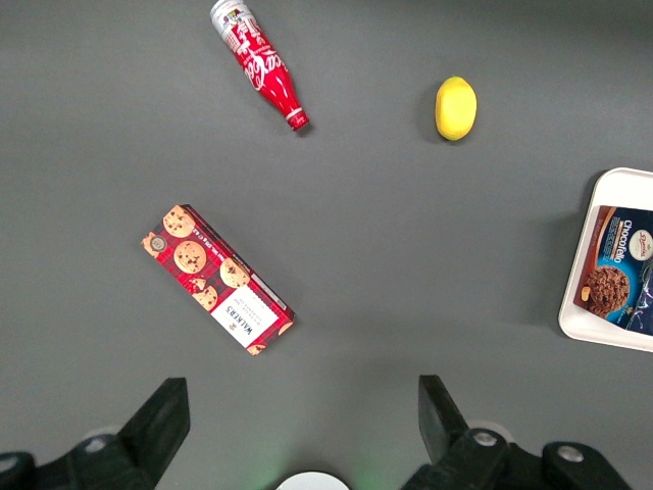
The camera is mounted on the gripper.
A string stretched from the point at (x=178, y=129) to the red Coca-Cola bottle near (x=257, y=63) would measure 14.6 cm.
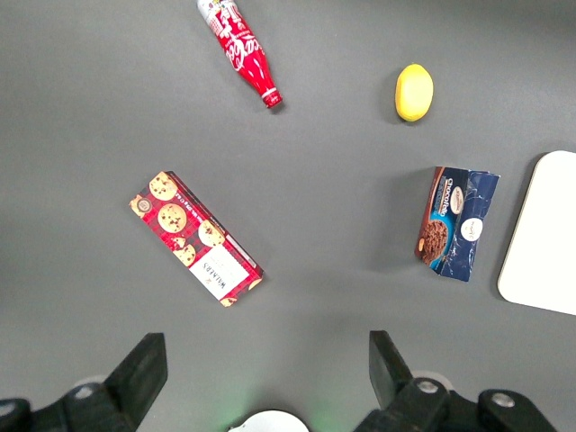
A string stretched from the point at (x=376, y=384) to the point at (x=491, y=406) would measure 4.8 cm.
